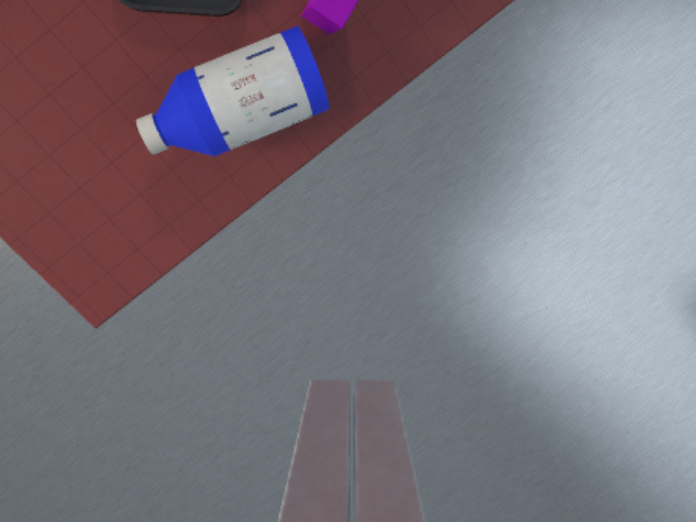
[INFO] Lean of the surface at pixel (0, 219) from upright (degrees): 90°
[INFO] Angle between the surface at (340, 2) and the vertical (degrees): 90°
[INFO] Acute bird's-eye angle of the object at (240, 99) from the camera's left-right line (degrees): 21°
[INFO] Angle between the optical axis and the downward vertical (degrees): 20°
